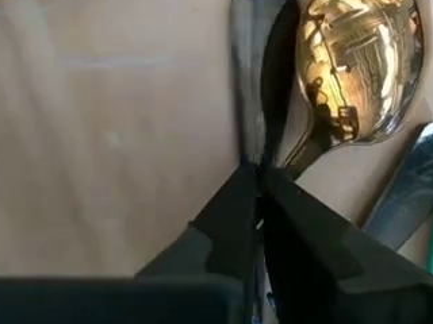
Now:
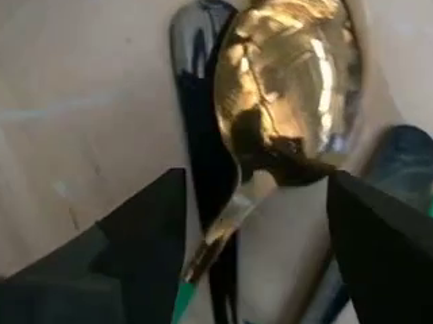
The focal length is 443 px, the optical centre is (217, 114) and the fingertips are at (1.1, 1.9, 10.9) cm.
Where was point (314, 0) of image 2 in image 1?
out of view
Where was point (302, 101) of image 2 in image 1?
[367, 80]
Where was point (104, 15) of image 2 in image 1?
out of view
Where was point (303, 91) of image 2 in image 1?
[369, 71]
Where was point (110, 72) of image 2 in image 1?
[172, 36]
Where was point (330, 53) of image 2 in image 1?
[395, 40]
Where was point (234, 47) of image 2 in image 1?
[308, 23]
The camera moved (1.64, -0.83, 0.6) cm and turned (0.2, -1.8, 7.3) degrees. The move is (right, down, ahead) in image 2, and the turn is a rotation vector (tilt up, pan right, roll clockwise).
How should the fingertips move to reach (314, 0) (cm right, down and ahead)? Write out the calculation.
Same point in image 1: out of view, so can't triangulate
Depth by eye ≈ 9.9 cm
Right of the camera = (x - centre x) × depth / focal length = (314 - 217) × 9.9 / 443 = 2.2 cm
Down from the camera = (y - centre y) × depth / focal length = (0 - 114) × 9.9 / 443 = -2.5 cm
From the fingertips = (right, down, depth) - fingertips = (2.2, -2.5, 9.9) - (1.1, 1.9, 10.9) = (1.1, -4.4, -1.0) cm
Is that point where the fingertips would close? no
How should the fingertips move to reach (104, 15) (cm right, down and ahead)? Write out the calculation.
Same point in image 1: out of view, so can't triangulate
Depth by eye ≈ 11.1 cm
Right of the camera = (x - centre x) × depth / focal length = (104 - 217) × 11.1 / 443 = -2.8 cm
Down from the camera = (y - centre y) × depth / focal length = (15 - 114) × 11.1 / 443 = -2.5 cm
From the fingertips = (right, down, depth) - fingertips = (-2.8, -2.5, 11.1) - (1.1, 1.9, 10.9) = (-3.9, -4.4, 0.2) cm
Is that point where the fingertips would close? no
